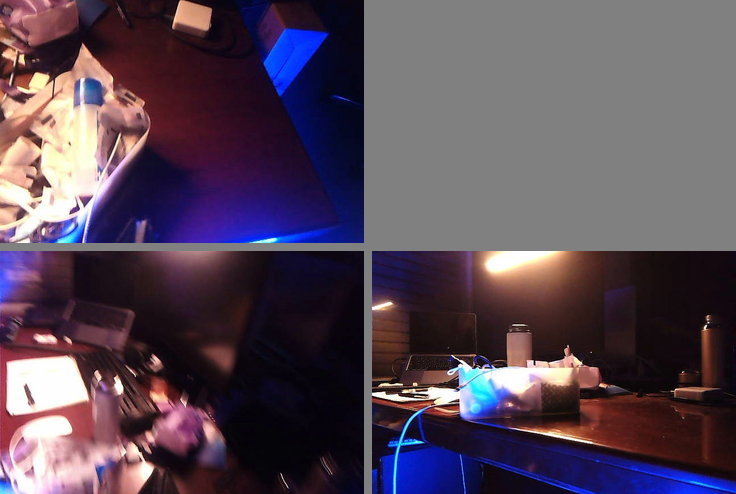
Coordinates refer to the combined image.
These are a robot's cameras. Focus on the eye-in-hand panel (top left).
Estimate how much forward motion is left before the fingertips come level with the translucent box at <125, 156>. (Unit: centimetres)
About 24.8 centimetres along the axis.
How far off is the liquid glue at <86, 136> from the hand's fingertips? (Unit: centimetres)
It's 31.3 centimetres.
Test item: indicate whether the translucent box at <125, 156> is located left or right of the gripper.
Left, that's it.
